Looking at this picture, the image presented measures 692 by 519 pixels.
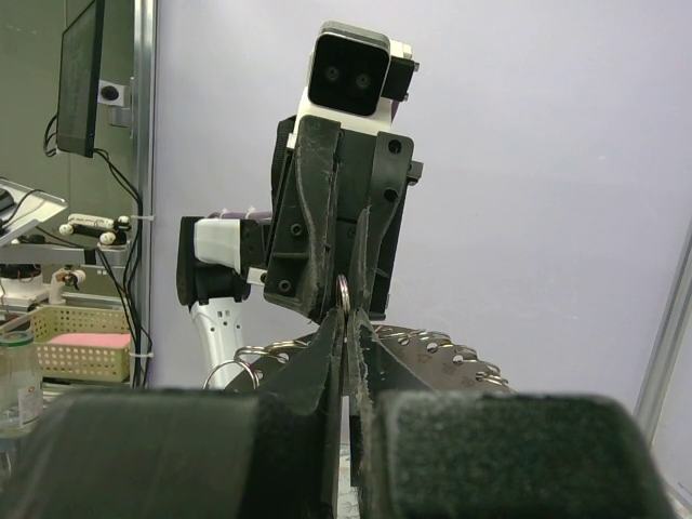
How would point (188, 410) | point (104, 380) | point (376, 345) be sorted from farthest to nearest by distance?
point (104, 380)
point (376, 345)
point (188, 410)

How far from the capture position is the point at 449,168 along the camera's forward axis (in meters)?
0.752

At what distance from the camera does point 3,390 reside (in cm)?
66.7

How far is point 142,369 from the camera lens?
0.789m

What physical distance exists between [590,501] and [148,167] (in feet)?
2.621

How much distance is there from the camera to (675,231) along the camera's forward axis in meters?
0.786

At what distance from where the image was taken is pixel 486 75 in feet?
2.361

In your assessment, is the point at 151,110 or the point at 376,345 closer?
the point at 376,345

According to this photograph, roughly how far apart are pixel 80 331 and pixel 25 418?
16.98 inches

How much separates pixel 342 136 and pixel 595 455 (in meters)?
0.217

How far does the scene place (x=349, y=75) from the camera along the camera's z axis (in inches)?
9.26

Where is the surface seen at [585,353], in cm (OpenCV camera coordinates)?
(46.9, 17.7, 83.6)

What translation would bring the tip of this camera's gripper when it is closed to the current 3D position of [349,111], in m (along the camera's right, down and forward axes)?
(0.001, -0.109, 0.100)

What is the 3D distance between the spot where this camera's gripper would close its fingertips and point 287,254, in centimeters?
7.6

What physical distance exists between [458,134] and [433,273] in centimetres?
25.2

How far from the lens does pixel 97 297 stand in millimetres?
1251

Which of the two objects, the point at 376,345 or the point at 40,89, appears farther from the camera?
the point at 40,89

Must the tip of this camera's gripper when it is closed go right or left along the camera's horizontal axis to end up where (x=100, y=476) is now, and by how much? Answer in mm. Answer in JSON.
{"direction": "left", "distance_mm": 17}

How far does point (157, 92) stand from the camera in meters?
0.708

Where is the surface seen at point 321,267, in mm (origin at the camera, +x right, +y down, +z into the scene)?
(-11, 1, 173)

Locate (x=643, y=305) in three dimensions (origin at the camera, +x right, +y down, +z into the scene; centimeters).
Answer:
(57.4, 8.0, 81.7)

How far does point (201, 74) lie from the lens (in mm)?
704

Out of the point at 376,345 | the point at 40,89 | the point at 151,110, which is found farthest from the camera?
the point at 40,89

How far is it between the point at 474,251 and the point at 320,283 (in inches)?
26.09

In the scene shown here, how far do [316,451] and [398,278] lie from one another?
750 mm

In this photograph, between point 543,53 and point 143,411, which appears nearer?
point 143,411

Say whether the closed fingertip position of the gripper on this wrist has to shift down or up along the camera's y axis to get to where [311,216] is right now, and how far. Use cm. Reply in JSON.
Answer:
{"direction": "up", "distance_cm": 4.0}
